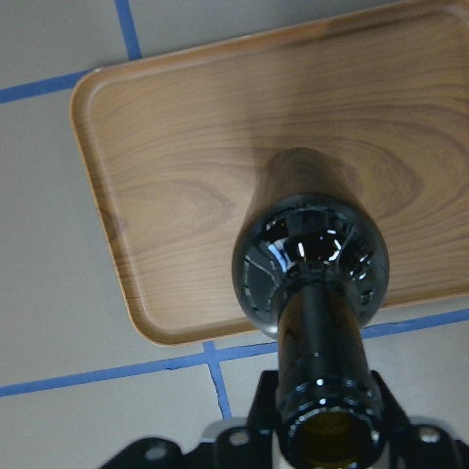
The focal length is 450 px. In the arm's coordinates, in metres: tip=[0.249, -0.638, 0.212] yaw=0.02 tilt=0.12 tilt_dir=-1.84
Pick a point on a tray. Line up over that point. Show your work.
Tray: pixel (386, 88)
Going straight down, the gripper lands at: (308, 250)
Offset right in the image ≈ 0.058 m
Offset up in the image ≈ 0.125 m
Image right, in the arm's axes = (cos(yaw), sin(yaw)) = (cos(0.02), sin(0.02)) = (1.000, 0.020)
Image up, in the arm's axes = (-sin(yaw), cos(yaw)) = (-0.020, 1.000)
Move = offset right × image right + offset up × image up = 0.058 × (1.000, 0.020) + 0.125 × (-0.020, 1.000) = (0.056, 0.126) m
Target = tip + move = (0.249, -0.638) + (0.056, 0.126) = (0.305, -0.512) m
Distance to move = √(0.056² + 0.126²) = 0.138 m
Lined up to begin with (within 0.02 m)? 0.138 ≥ 0.02, so no
